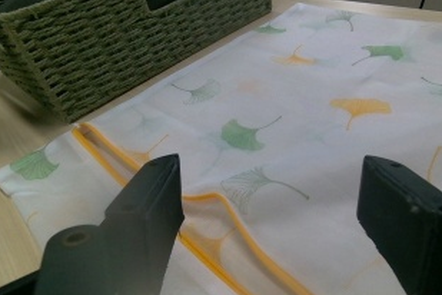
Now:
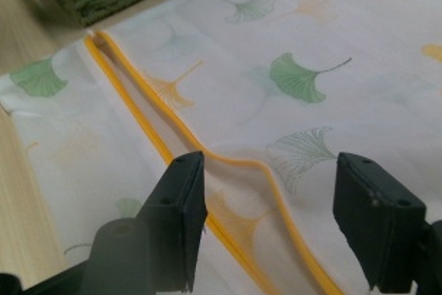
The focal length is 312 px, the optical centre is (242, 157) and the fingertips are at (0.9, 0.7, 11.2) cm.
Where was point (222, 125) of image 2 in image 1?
[187, 176]
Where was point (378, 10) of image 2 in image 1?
[296, 81]
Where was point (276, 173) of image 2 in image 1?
[230, 200]
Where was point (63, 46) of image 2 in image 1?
[54, 138]
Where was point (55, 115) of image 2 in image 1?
[50, 190]
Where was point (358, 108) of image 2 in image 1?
[288, 148]
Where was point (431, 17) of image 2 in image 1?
[334, 81]
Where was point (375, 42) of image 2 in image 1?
[297, 102]
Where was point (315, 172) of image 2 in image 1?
[258, 194]
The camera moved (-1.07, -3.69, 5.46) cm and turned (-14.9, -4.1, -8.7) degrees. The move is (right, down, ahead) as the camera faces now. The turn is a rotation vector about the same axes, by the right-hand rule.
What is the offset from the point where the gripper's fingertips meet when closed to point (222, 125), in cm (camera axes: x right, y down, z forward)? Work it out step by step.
Match in image 1: (187, 176)
Lens distortion: small
Without the rotation = (187, 176) rotated by (14.9, 4.1, 8.7) degrees = (213, 87)
Shift in y = 87 − 125 = -38 px
Pixels from centre = 87 − 157 = -70 px
Depth = (focal length × move down − pixels from centre × move ahead) ÷ shift = (312 × (-3.69) − (-70) × 5.46) ÷ (-38) = (-1151.28 − (-382.2)) ÷ (-38) = -769.08 ÷ (-38) = 20.2 cm
Right of the camera = (x − centre x) × depth ÷ focal length = (222 − 242) × 20.2 ÷ 312 = -1.3 cm
Down from the camera = (y − centre y) × depth ÷ focal length = (125 − 157) × 20.2 ÷ 312 = -2.1 cm
From the fingertips = (right, down, depth) − fingertips = (-1.3, -2.1, 20.2) − (0.9, 0.7, 11.2) = (-2.2, -2.8, 9.0) cm
Would closing now pinch that exact spot? no
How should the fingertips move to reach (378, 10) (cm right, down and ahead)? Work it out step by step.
Match in image 1: (296, 81)
Lens distortion: small
Without the rotation = (296, 81) rotated by (14.9, 4.1, 8.7) degrees = (345, -2)
Shift in x = 345 − 378 = -33 px
Pixels from centre = 345 − 242 = 103 px
Depth = (focal length × move right − pixels from centre × move ahead) ÷ shift = (312 × (-1.07) − 103 × 5.46) ÷ (-33) = (-333.84 − 562.38) ÷ (-33) = -896.22 ÷ (-33) = 27.2 cm
Right of the camera = (x − centre x) × depth ÷ focal length = (378 − 242) × 27.2 ÷ 312 = 11.9 cm
Down from the camera = (y − centre y) × depth ÷ focal length = (10 − 157) × 27.2 ÷ 312 = -12.8 cm
From the fingertips = (right, down, depth) − fingertips = (11.9, -12.8, 27.2) − (0.9, 0.7, 11.2) = (11.0, -13.5, 16.0) cm
Would closing now pinch that exact spot? no
